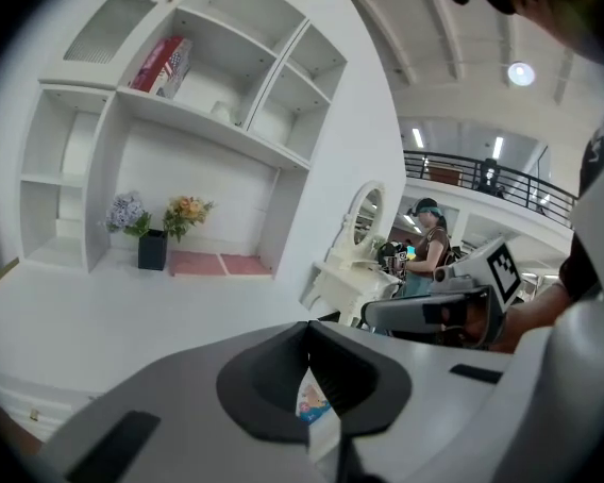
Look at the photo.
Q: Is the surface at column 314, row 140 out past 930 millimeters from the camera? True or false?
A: false
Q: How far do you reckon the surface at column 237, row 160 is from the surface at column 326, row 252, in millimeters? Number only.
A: 943
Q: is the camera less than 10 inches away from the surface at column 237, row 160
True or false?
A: false
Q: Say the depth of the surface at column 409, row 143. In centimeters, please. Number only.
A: 382.8
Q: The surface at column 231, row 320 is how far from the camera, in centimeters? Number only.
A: 39.3
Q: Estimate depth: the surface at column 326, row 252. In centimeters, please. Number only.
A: 131.7
